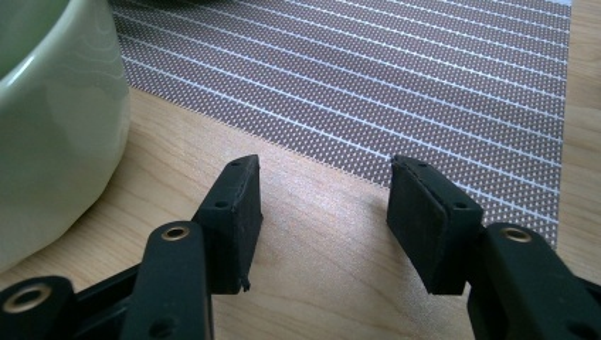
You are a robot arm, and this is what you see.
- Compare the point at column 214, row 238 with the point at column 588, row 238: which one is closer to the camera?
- The point at column 214, row 238.
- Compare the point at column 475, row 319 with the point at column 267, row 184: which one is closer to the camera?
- The point at column 475, row 319.
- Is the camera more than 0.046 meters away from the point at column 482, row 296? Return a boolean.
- True
